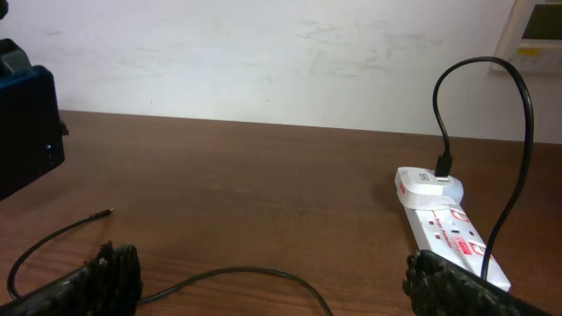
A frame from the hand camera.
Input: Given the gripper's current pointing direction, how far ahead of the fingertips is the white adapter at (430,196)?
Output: ~0.215 meters
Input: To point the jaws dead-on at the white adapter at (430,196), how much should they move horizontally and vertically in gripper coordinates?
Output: 0.178 meters to the right, then 0.110 meters down
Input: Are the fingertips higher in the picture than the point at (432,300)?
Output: yes
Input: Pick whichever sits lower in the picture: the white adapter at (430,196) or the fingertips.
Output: the fingertips
